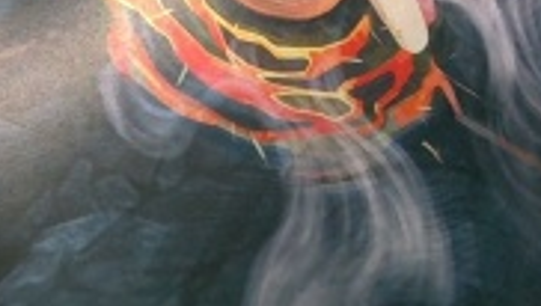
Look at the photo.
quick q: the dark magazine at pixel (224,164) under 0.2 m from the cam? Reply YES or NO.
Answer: YES
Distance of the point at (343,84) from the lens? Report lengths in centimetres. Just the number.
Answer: 8.8
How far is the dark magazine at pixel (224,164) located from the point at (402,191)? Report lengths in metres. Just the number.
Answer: 0.024
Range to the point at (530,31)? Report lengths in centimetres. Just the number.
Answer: 9.7
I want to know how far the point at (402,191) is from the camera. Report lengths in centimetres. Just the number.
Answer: 8.6
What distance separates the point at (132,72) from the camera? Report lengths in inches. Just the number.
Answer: 3.2
